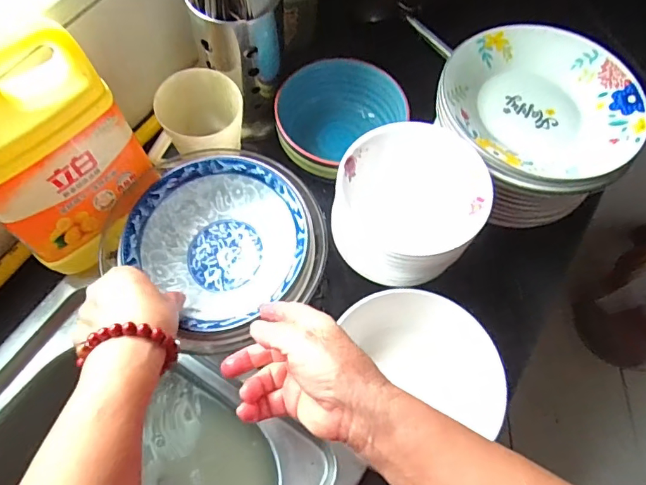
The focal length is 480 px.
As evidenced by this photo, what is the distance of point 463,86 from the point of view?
0.49 m

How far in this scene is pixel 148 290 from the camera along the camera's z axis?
0.37m

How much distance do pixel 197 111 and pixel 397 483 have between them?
1.434ft

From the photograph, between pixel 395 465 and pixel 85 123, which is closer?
pixel 395 465

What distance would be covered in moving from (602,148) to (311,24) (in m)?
0.40

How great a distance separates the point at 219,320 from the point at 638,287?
935 millimetres

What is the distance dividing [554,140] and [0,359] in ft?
1.97

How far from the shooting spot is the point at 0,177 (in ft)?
1.25

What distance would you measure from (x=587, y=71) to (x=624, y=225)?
809 mm

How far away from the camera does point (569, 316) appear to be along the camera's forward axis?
1209 millimetres

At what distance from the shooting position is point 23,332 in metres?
0.49

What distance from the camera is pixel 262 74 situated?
0.53 metres

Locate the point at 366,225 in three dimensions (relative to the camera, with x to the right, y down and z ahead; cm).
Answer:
(4.3, -1.7, 47.2)

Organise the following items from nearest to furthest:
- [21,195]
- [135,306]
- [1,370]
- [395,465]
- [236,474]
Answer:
[395,465] → [135,306] → [21,195] → [1,370] → [236,474]

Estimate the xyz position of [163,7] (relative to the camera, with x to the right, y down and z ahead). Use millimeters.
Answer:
(-179, -263, 530)

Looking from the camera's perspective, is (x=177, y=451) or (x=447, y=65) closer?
(x=447, y=65)

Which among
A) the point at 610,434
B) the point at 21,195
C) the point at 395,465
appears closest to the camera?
the point at 395,465

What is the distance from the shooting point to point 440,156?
0.46 metres

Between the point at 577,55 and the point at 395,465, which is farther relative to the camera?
the point at 577,55

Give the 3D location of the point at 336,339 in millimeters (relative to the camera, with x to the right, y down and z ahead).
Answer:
(9, 65, 318)

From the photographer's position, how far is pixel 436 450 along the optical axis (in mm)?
287

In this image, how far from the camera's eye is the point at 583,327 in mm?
1222

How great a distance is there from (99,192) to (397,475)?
0.36 meters
